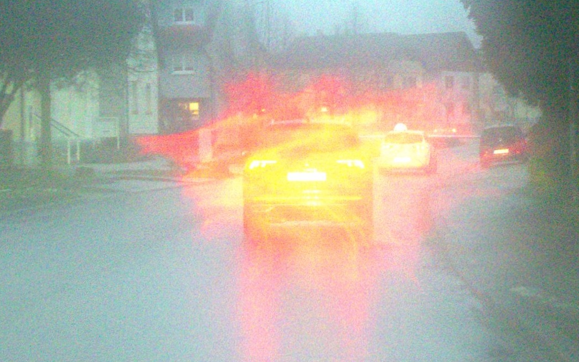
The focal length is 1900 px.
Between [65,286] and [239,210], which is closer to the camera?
[65,286]

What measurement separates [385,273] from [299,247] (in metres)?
1.21

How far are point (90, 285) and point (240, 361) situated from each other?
19.1 ft

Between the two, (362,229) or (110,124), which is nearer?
(362,229)

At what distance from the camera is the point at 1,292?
682 inches

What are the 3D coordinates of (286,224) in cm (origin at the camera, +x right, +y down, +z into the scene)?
(-4, 57, 2518)

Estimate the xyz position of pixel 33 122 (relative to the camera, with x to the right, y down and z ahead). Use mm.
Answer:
(-9933, -2260, 73458)

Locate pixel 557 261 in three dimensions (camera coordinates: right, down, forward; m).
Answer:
(2.72, 0.81, 19.37)

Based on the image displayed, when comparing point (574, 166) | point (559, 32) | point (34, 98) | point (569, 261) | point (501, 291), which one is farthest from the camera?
point (34, 98)

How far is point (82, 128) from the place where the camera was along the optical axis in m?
74.3

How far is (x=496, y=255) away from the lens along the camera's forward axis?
21880 mm

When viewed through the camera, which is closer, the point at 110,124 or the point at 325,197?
the point at 325,197

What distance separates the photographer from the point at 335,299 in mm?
25098

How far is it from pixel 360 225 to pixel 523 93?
48.7 ft

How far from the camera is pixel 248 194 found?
2515 cm

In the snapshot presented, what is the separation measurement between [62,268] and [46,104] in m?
54.3

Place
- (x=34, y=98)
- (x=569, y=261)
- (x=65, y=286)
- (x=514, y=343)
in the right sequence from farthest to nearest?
(x=34, y=98)
(x=569, y=261)
(x=65, y=286)
(x=514, y=343)

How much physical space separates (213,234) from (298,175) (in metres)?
1.36

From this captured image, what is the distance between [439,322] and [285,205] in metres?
11.1

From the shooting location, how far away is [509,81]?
39.0 m

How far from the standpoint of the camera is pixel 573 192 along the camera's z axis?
116 feet

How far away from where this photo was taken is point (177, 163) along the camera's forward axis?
64863 millimetres

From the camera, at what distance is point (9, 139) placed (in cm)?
6375
